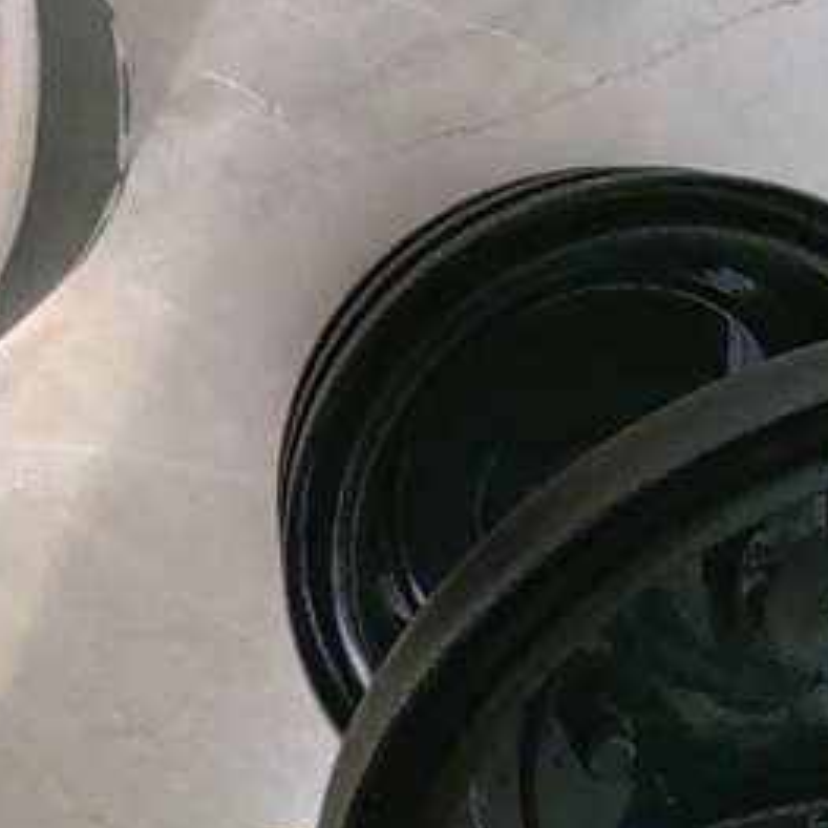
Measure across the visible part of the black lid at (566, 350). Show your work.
Physical span ≈ 7.1 cm
Endpoints: (284, 539), (797, 196)
Span in pixels = √((797 - 284)² + (539 - 196)²) = 617 px
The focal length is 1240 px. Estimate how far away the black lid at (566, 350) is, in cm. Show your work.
Distance from the camera = focal length · physical span / span in pixels = 1240 · 7.1 / 617 = 14.3 cm
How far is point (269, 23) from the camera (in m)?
0.184
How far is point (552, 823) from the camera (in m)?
0.107
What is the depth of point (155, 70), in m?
0.186
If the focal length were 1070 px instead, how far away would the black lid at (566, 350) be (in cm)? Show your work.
Distance from the camera = focal length · physical span / span in pixels = 1070 · 7.1 / 617 = 12.3 cm
